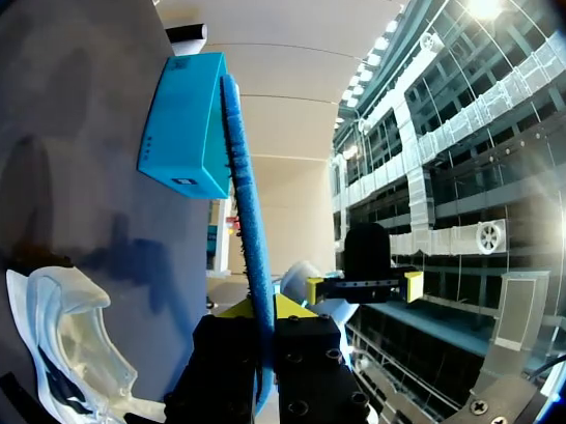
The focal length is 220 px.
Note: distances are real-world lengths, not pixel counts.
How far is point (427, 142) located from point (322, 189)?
303.8 cm

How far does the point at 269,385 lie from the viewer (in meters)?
0.07

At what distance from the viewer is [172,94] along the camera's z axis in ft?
1.22

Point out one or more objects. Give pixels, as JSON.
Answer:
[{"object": "shoe", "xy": [74, 350]}, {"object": "insole", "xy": [248, 216]}]

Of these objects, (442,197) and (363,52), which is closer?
(363,52)

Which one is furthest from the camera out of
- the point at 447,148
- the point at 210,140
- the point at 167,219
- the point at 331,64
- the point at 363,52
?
the point at 447,148

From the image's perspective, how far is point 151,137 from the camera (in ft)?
1.18

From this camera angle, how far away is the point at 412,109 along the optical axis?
14.079ft

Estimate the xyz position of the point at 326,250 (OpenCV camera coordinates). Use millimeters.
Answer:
(500, 443, 2484)

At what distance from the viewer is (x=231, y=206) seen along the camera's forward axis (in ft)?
6.94

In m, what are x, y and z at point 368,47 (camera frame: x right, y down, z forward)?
(0.761, -1.403, 1.382)

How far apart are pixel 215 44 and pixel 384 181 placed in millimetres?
4949

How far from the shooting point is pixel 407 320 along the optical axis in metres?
4.11

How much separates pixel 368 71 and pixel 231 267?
19.793ft

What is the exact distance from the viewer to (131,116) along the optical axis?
0.30 metres

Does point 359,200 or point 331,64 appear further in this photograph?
point 359,200

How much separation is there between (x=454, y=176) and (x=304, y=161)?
356.7 cm

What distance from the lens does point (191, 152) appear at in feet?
1.19
